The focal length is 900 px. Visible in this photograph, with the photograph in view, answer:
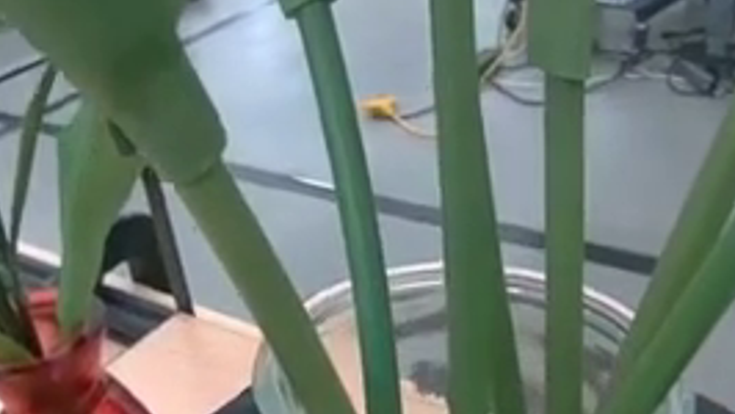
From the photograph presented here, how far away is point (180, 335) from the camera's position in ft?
1.323

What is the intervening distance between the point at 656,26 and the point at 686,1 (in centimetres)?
18.4

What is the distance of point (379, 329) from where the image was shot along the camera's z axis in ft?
0.314

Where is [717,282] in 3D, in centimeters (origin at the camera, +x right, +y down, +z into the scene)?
(3.3, 0.7, 8.5)

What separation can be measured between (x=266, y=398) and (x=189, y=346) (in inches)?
12.22

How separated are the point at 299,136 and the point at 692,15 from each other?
1469 mm

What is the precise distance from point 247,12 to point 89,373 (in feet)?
12.880

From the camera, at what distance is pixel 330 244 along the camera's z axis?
88.86 inches

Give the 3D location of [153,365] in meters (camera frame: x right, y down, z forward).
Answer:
(-0.093, 0.069, 0.386)

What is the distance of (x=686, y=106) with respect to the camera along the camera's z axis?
105.12 inches

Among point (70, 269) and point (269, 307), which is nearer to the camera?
point (269, 307)

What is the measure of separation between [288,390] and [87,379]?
0.145 metres

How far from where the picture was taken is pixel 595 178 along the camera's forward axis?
93.51 inches

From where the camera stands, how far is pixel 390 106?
291.5cm

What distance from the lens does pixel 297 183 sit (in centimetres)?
256.8

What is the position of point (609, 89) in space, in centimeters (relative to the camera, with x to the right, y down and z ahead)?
(76.1, -36.5, 284.7)

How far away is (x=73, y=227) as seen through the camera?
19.8 centimetres

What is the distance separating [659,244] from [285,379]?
6.870 feet

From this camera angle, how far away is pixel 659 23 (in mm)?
3182
